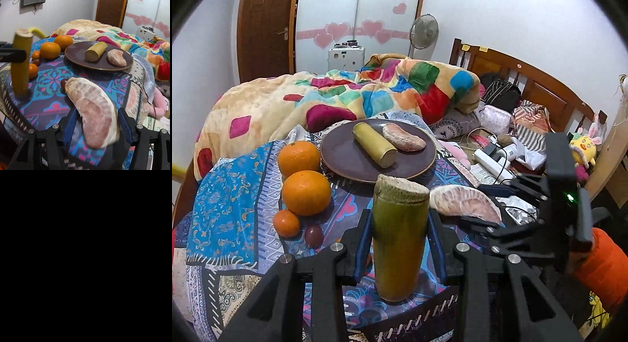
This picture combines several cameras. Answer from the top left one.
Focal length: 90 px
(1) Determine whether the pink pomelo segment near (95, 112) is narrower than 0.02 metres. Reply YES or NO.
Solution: NO
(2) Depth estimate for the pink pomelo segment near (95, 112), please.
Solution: Around 4.1 inches
